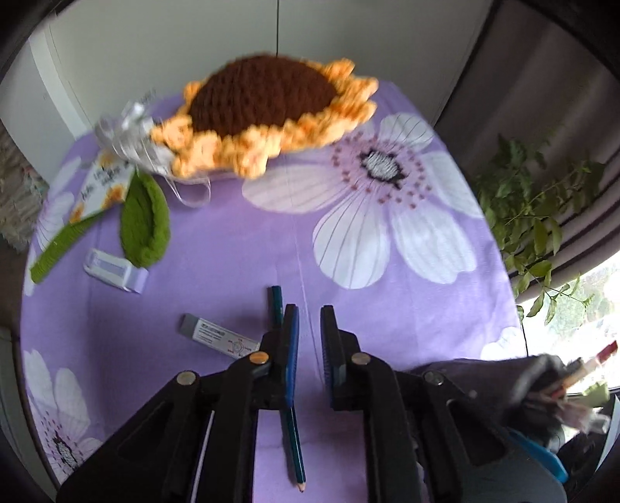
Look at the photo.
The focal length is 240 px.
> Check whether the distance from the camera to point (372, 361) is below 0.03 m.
Nope.
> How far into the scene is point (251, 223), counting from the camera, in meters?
0.182 m.
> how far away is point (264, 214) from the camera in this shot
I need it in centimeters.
18.6 cm.
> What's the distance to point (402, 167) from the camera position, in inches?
8.7 in.
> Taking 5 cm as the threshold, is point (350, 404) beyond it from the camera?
Yep.
